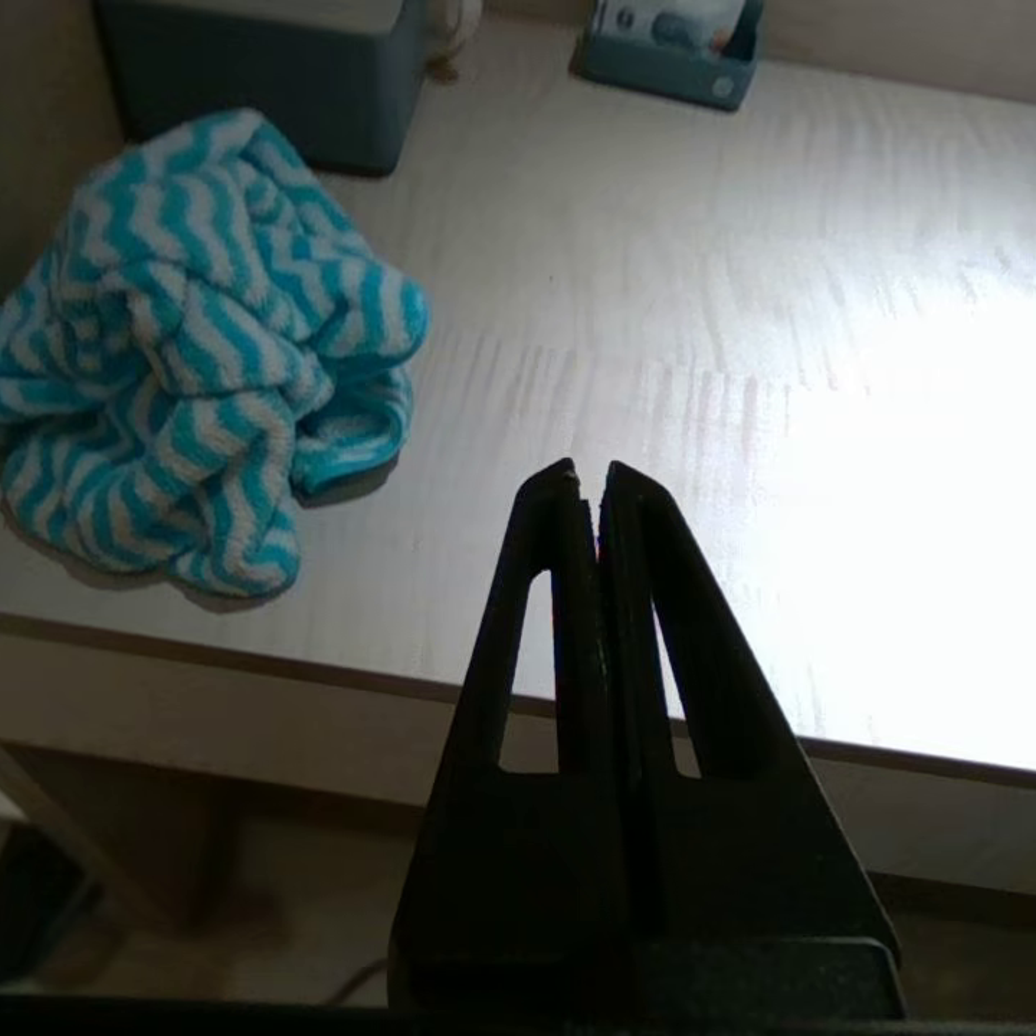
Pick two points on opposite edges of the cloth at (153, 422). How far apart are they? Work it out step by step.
True size ≈ 19.0 cm
Edge pixels: (54, 544), (334, 202)
Size in the image = √((334 − 54)² + (544 − 202)²) = 442 px
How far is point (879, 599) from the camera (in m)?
0.43
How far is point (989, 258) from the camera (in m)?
0.57
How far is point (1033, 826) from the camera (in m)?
0.43
